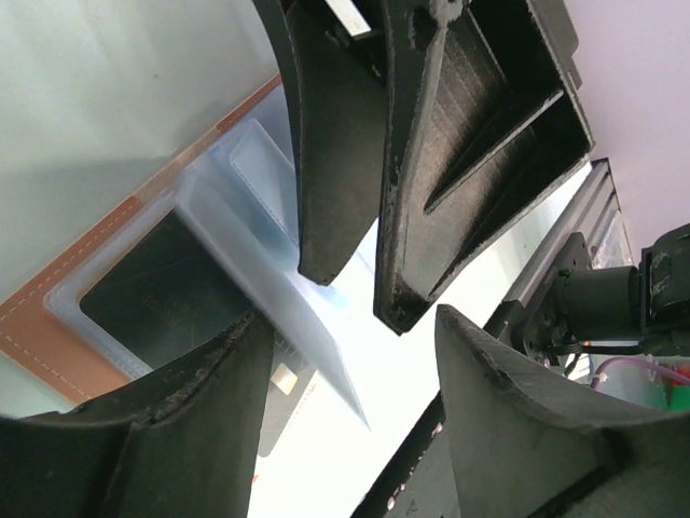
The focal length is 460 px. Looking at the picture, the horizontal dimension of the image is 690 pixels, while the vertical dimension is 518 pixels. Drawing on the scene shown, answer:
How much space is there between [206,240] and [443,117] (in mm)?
92

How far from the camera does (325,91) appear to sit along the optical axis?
0.155 metres

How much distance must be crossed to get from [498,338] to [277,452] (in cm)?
19.5

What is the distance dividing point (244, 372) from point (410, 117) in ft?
0.242

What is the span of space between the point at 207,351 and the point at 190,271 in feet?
0.202

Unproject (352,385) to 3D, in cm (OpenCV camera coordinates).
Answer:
(0.4, 6.0, 22.1)

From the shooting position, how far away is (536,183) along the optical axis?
0.138 m

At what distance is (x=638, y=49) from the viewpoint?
0.547 m

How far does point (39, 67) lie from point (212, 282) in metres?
0.085

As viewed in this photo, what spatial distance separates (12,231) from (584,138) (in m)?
0.166

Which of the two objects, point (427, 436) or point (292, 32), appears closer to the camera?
point (292, 32)

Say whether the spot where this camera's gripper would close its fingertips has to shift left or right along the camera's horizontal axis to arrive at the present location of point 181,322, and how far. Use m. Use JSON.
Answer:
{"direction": "left", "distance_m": 0.057}

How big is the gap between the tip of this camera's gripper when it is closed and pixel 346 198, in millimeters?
46

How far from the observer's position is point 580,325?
37.7 centimetres

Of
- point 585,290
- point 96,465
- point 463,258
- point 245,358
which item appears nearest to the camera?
point 96,465

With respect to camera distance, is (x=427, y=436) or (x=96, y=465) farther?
(x=427, y=436)

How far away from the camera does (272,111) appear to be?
0.198 metres

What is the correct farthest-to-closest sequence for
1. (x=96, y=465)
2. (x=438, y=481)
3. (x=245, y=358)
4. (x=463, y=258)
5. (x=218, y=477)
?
(x=438, y=481) → (x=463, y=258) → (x=245, y=358) → (x=218, y=477) → (x=96, y=465)

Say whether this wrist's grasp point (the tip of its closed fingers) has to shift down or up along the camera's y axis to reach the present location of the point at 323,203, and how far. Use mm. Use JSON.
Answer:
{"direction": "up", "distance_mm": 38}

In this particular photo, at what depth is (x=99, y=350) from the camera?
0.138 metres

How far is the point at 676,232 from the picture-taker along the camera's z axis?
339mm

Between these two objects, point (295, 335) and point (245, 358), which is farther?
point (295, 335)

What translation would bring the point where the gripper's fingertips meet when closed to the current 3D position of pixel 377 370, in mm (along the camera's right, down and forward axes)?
(14, 38, 86)

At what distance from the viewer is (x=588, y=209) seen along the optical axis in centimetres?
52.4

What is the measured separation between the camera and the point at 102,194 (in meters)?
0.151

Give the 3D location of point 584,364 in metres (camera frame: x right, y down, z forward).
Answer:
(0.232, 0.101, 0.438)

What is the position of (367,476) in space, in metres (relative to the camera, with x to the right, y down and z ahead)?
(0.011, 0.104, 0.220)
